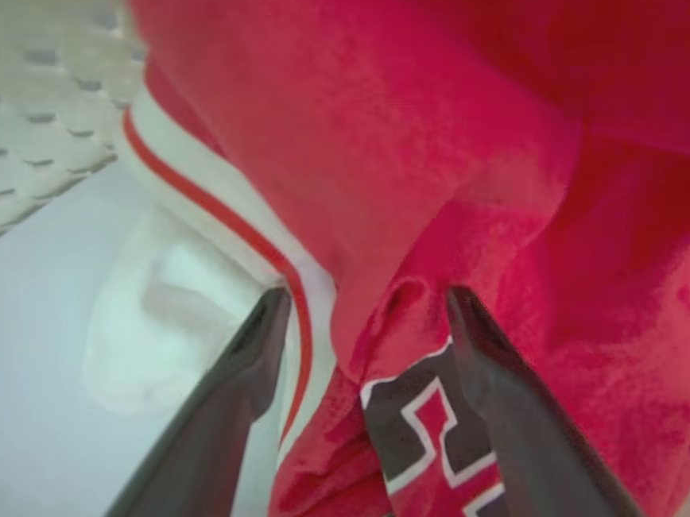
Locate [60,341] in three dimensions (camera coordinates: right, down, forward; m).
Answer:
(-0.094, 0.027, 0.129)

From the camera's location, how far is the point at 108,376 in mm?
131

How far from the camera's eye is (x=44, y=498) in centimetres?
13.3

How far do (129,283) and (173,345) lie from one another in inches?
0.97

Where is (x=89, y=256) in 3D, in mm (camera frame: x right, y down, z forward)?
(-83, -1, 127)

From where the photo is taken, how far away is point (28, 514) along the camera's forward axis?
0.132 metres

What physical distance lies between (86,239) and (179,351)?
47mm

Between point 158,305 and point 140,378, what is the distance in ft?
0.088

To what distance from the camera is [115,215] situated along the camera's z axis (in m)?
0.127

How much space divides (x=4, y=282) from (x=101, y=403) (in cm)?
5.0

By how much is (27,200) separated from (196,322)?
0.061 m

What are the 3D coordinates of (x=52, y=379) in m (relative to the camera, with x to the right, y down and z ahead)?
(-0.098, 0.041, 0.130)

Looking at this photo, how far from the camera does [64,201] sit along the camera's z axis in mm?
125

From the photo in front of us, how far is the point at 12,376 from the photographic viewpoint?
0.418 ft

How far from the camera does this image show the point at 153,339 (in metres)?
0.131

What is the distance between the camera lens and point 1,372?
0.127 metres

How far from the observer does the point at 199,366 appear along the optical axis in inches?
5.19
